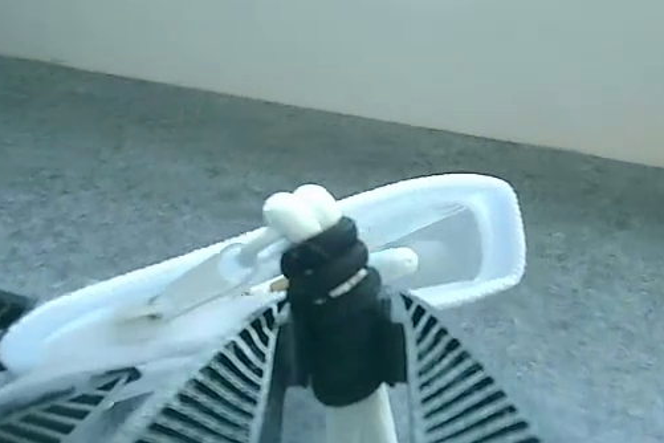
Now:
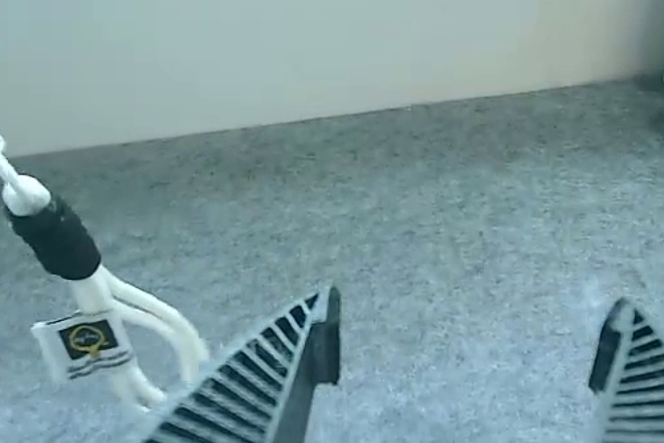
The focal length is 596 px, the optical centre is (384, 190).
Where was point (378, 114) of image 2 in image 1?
[497, 144]
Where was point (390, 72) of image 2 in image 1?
[522, 108]
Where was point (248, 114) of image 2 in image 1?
[377, 108]
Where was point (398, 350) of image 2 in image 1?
hidden
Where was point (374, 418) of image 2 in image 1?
hidden
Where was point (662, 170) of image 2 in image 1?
out of view
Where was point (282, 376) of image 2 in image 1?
on the gripper
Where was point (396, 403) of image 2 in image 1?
hidden
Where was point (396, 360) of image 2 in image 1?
hidden
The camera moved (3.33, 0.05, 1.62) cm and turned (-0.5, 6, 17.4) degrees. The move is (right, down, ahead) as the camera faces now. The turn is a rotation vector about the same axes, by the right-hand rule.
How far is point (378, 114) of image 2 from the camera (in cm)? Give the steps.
Same point in image 1: (497, 144)
Lens distortion: small
Corrected for the turn = (497, 144) rotated by (0.5, -6, -17.4) degrees = (415, 117)
Shift in x = 415 - 378 = 37 px
Pixels from centre = 415 - 384 = 31 px
Depth = (focal length * move right - pixels from centre * move ahead) / shift = (596 * 3.33 - 31 * 1.62) / 37 = (1984.68 - 50.22) / 37 = 1934.46 / 37 = 52.3 cm
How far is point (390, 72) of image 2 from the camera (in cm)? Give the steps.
Same point in image 1: (522, 108)
Lens distortion: small
Corrected for the turn = (522, 108) rotated by (0.5, -6, -17.4) degrees = (428, 76)
Shift in x = 428 - 390 = 38 px
Pixels from centre = 428 - 384 = 44 px
Depth = (focal length * move right - pixels from centre * move ahead) / shift = (596 * 3.33 - 44 * 1.62) / 38 = (1984.68 - 71.28) / 38 = 1913.4 / 38 = 50.4 cm
